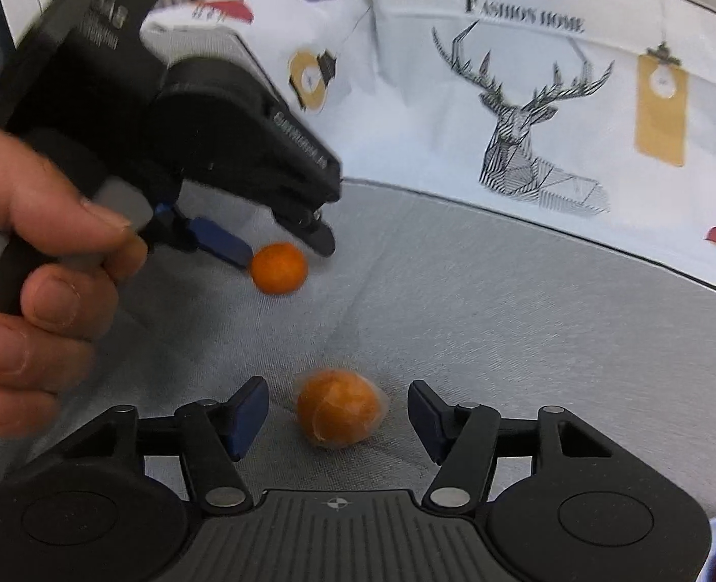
[INFO] depth difference (pixel [389, 203] farther than pixel [526, 337]) (m): 0.093
[INFO] depth difference (pixel [347, 184] farther than pixel [150, 305]) (m): 0.082
[INFO] depth difference (pixel [612, 308] farther than pixel [60, 285]) (m): 0.143
[INFO] pixel [259, 348] depth value (m): 0.226
